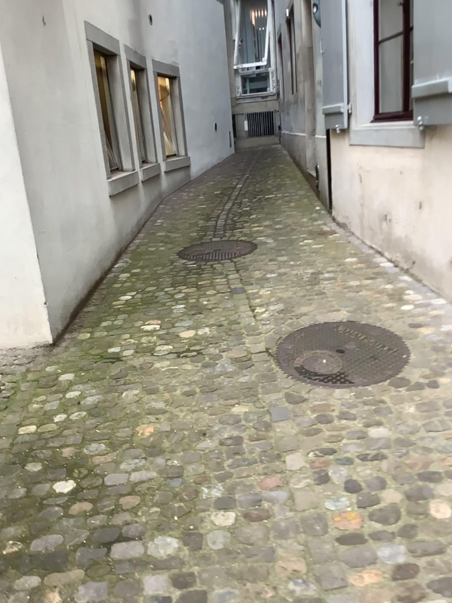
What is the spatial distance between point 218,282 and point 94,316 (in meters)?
0.97

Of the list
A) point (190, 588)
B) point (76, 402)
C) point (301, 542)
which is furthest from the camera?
point (76, 402)

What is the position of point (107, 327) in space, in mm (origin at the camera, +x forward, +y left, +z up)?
(3700, 796, -170)

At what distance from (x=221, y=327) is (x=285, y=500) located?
5.11 ft

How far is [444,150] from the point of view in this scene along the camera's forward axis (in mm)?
3243

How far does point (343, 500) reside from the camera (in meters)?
2.05

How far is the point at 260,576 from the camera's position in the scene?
1798mm

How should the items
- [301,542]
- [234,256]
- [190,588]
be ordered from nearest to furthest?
[190,588] → [301,542] → [234,256]

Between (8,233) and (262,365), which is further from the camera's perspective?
(8,233)

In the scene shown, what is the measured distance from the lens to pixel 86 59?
479 cm

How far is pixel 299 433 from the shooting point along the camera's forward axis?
2444 mm

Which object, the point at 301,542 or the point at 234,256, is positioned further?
the point at 234,256

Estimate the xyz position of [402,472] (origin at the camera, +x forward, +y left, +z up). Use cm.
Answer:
(215, -68, -66)

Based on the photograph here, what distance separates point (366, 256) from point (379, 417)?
2.22 m

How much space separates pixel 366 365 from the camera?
2.91 m

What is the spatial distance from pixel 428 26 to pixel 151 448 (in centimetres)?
287

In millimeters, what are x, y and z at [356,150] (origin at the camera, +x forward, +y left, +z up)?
(4704, -1119, 1297)

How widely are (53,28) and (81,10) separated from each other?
1039mm

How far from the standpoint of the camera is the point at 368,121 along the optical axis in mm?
4508

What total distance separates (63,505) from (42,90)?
259 centimetres

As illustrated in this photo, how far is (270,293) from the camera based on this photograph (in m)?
3.94

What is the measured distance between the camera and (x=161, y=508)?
2.11 m
